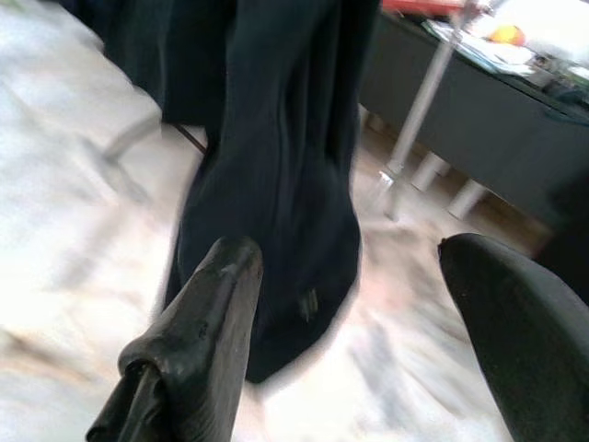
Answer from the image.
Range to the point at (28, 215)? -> Looks like 91.0 centimeters.
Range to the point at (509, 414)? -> Looks like 7.2 centimeters.
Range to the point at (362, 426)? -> Looks like 80.0 centimeters.
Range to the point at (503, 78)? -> Looks like 113.9 centimeters.
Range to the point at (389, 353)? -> Looks like 93.9 centimeters.
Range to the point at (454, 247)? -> Looks like 9.9 centimeters.
